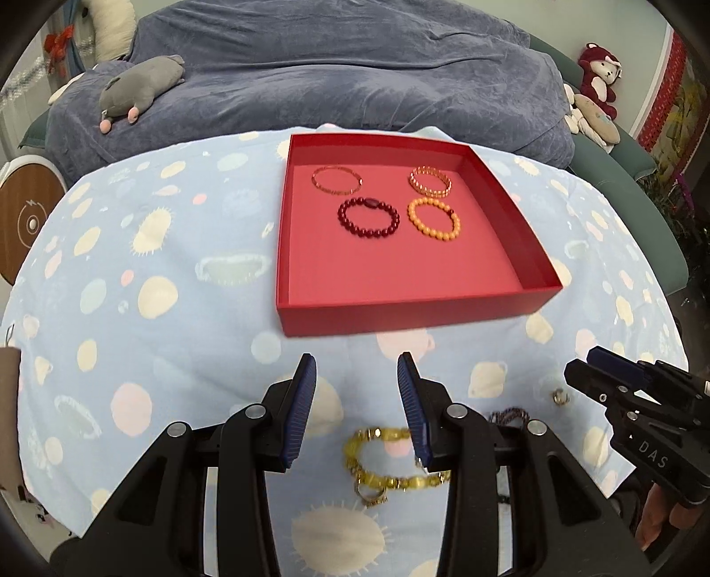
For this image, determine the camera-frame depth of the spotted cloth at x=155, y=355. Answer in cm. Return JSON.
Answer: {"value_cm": 17.6}
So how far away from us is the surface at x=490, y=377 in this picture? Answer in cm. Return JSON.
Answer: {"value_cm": 19.7}
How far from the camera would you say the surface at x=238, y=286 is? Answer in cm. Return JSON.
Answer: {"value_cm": 22.0}
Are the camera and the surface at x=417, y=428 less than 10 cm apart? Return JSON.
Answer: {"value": true}
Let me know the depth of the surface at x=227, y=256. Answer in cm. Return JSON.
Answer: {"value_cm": 23.6}
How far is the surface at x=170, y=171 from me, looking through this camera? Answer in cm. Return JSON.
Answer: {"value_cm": 31.1}
